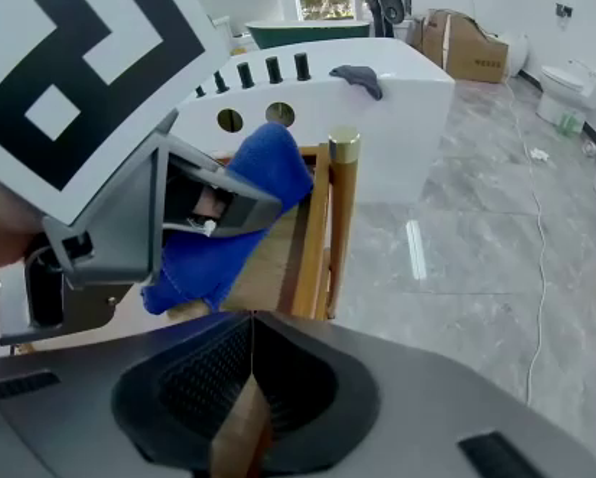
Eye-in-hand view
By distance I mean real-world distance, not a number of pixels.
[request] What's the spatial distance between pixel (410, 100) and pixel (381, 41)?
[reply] 628mm
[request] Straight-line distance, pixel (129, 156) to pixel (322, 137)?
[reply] 819mm
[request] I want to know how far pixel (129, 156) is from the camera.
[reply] 52mm
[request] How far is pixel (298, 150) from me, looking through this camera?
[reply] 155mm
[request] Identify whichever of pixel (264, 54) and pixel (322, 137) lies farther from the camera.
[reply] pixel (264, 54)
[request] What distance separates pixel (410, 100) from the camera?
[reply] 620mm
